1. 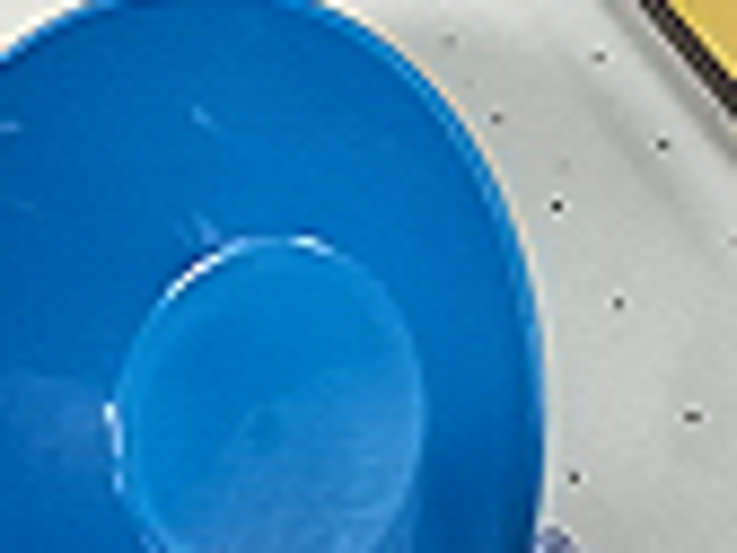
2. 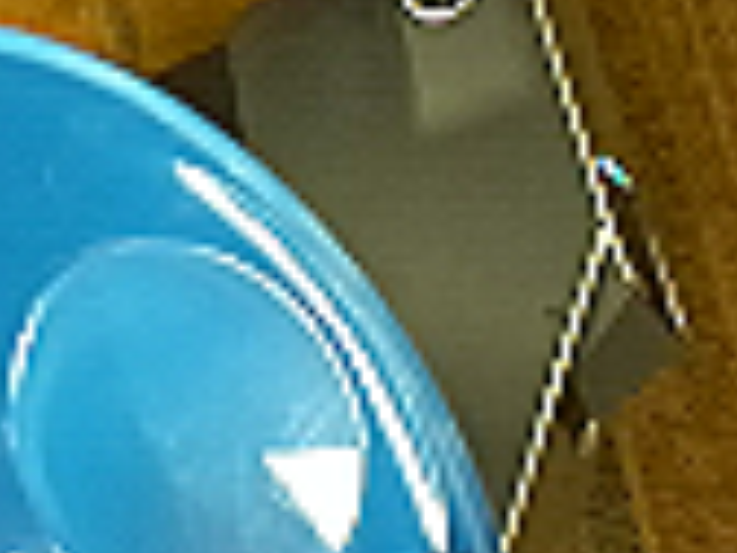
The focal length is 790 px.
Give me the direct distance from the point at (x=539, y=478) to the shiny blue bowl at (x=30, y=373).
The distance is about 33.9 cm.
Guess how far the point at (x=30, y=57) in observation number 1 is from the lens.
Close to 16.4 cm.
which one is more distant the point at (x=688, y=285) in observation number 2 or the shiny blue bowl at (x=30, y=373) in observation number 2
The point at (x=688, y=285) in observation number 2, it's more distant.
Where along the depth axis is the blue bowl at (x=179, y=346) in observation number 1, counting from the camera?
Somewhere near 20.8 cm.
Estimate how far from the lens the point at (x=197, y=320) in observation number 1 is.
It's roughly 20.7 cm from the lens.
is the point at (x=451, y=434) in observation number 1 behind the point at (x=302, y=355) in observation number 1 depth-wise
No
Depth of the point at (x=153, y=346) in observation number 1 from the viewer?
Maybe 21.1 cm.
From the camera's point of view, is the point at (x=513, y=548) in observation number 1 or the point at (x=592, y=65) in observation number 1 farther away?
The point at (x=592, y=65) in observation number 1 is further.
